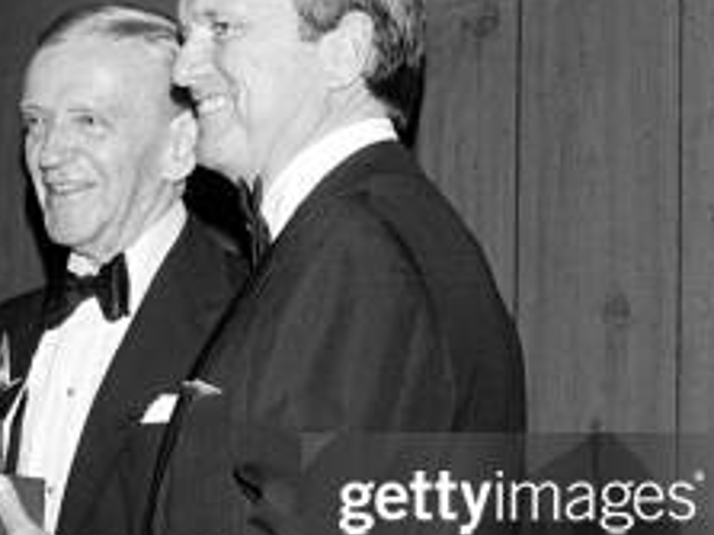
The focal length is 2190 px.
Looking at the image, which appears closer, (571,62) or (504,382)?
(504,382)

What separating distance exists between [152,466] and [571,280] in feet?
4.05

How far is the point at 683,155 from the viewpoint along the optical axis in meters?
3.27

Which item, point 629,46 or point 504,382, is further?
point 629,46

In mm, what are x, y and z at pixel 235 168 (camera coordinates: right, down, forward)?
(-123, -100, 2207)

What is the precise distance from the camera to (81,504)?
248 cm

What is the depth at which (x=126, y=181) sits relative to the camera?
9.15 ft

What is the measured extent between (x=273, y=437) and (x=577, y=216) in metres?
1.49

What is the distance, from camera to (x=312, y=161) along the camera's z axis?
7.04 feet

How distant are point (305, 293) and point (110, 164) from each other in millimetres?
848

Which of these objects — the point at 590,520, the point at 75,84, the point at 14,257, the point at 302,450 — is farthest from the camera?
the point at 14,257

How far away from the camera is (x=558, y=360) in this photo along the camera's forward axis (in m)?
3.37

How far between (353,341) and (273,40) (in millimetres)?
365

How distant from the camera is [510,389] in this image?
6.95 feet

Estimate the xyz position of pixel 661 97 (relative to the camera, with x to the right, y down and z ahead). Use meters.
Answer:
(0.45, -0.25, 3.31)

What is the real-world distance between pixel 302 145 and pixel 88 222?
67 cm

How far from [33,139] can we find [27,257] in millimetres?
1361

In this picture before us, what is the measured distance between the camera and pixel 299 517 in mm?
1942

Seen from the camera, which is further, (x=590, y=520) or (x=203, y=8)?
(x=590, y=520)

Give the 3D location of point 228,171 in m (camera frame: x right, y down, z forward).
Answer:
(-0.13, -0.10, 2.22)

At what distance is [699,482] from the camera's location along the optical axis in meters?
3.18

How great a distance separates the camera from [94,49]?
280 centimetres

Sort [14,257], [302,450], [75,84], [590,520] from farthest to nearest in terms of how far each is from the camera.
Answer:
[14,257] > [590,520] > [75,84] > [302,450]
